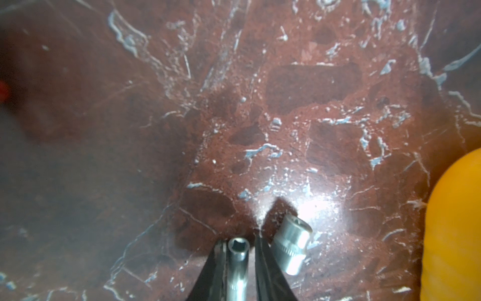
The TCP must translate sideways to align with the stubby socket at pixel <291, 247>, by 1.1 in right.
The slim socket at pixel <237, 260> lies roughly 0.3 in from the fingertips.
